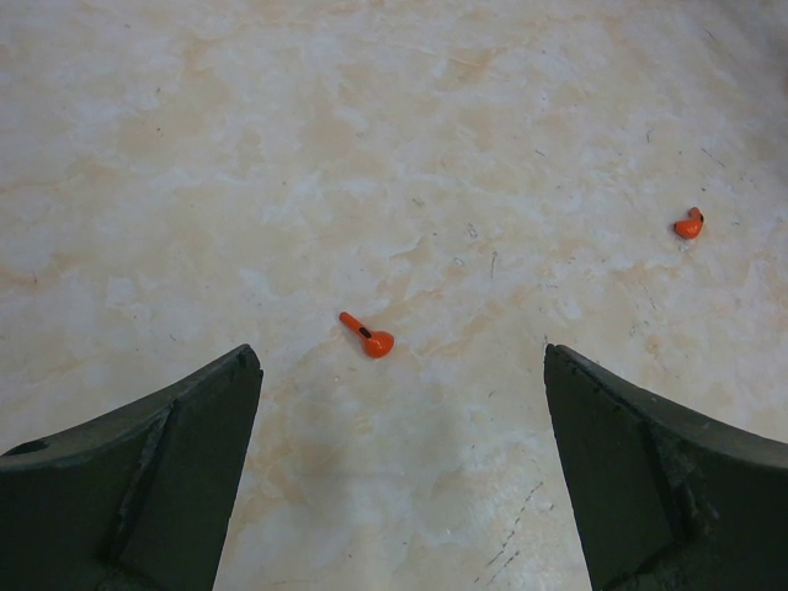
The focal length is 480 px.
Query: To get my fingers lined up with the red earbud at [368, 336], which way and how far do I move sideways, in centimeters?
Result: Left: 1.8 centimeters.
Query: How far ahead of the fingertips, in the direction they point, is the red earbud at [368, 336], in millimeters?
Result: 62 millimeters.
